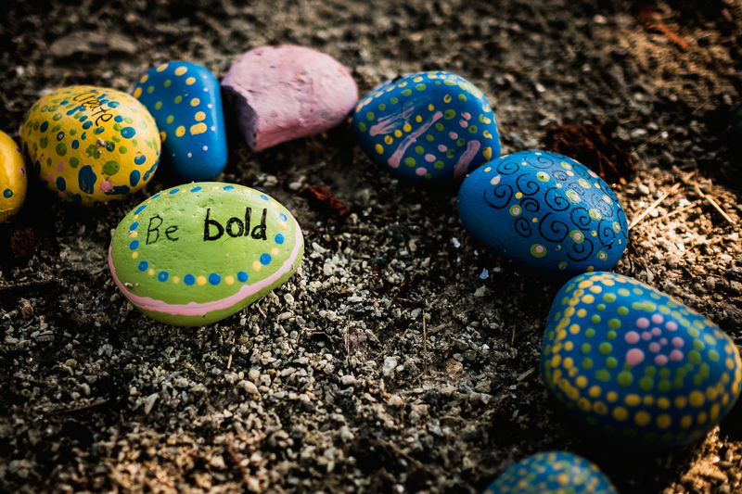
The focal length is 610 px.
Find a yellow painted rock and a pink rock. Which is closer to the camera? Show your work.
Yellow painted rock: at (91, 144), depth: about 21.3 cm
Pink rock: at (287, 94), depth: about 24.6 cm
Compare the depths: 21.3 < 24.6
Closer: yellow painted rock
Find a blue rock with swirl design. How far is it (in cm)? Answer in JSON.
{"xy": [543, 212], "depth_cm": 20.6}
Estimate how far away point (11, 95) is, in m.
0.272
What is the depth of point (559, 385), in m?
0.183
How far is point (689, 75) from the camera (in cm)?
29.0
